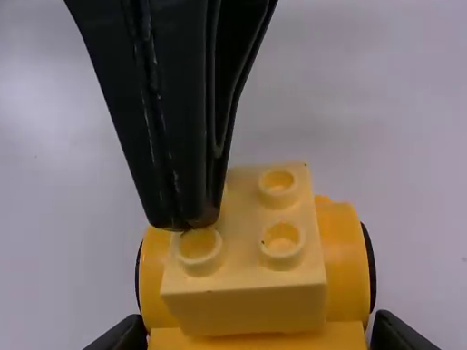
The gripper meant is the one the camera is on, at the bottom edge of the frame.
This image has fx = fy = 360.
Check the distance from my fingertips to the pale block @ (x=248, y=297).
Answer:
2.8 cm
